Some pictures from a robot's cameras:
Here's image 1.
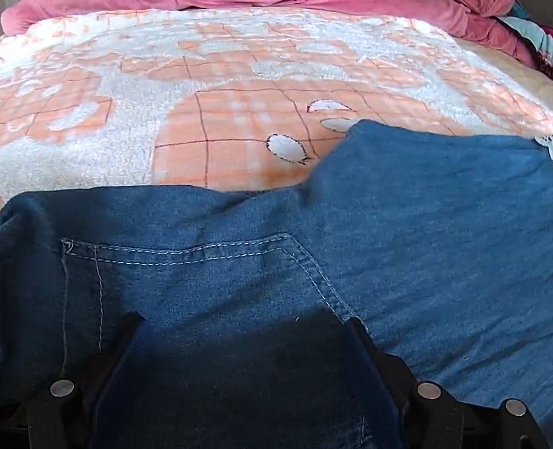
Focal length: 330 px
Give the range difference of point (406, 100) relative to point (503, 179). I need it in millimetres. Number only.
101
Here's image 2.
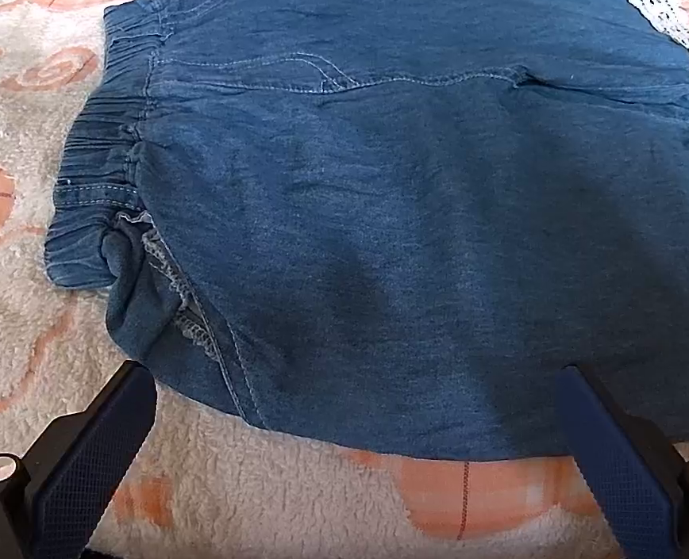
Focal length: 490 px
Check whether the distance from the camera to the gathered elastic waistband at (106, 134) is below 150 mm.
No
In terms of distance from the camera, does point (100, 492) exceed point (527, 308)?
No
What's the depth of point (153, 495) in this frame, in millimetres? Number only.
159
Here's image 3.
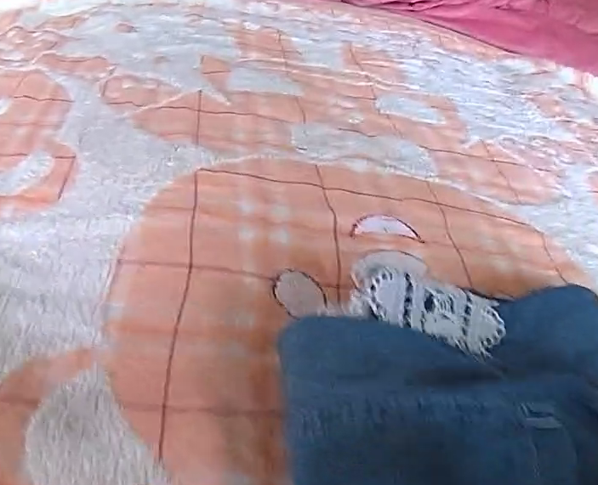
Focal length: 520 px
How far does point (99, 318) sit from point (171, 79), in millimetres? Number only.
246
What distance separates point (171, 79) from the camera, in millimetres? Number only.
397
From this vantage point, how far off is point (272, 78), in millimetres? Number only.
430
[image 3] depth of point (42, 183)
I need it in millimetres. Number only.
273
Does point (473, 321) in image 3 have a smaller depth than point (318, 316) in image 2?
No
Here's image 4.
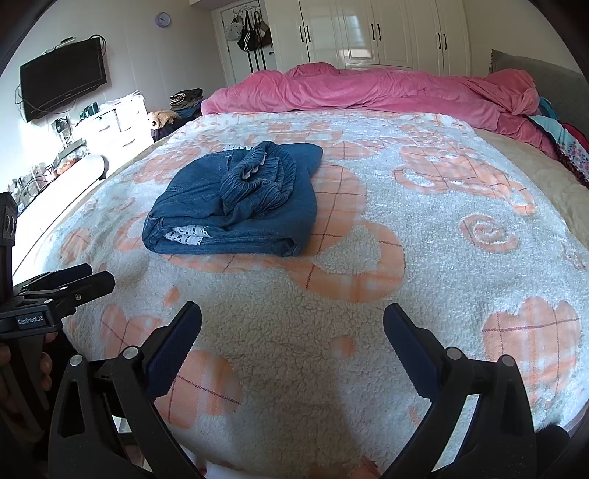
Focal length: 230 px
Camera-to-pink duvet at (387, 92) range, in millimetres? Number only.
619
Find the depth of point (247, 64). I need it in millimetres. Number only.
2519
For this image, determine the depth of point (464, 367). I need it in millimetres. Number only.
52
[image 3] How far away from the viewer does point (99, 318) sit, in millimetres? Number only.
212
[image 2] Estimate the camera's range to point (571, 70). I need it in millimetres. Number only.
253
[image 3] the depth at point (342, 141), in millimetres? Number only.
368
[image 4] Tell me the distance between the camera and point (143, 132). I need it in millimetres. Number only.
1283
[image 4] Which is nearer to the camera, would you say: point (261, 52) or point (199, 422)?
point (199, 422)
